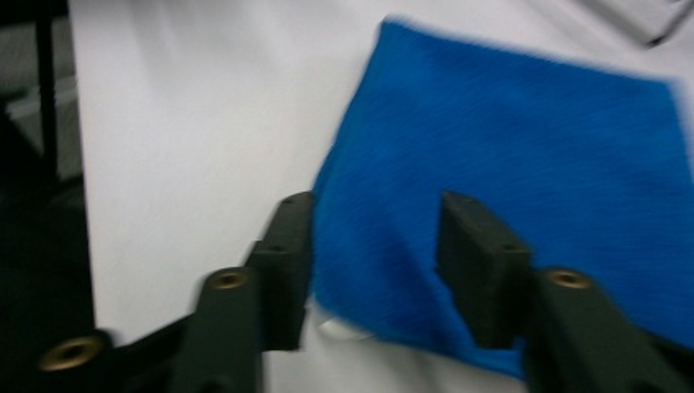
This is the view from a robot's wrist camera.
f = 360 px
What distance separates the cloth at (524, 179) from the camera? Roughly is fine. 0.16 metres
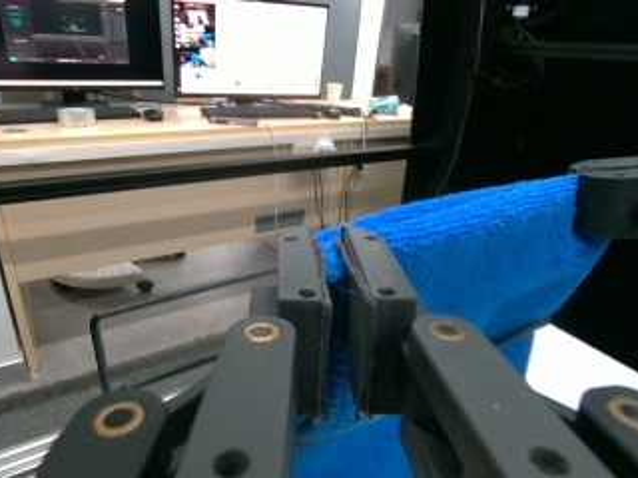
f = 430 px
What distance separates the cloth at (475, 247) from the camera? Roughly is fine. 0.13 metres
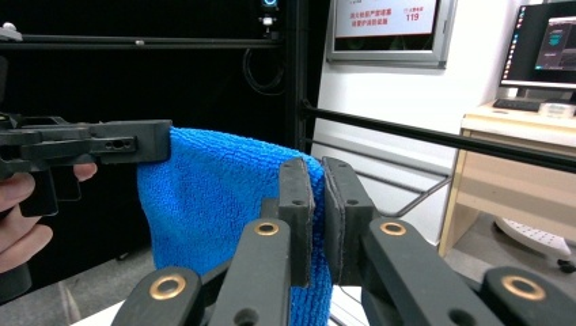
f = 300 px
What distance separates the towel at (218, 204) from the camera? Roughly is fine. 0.16 metres
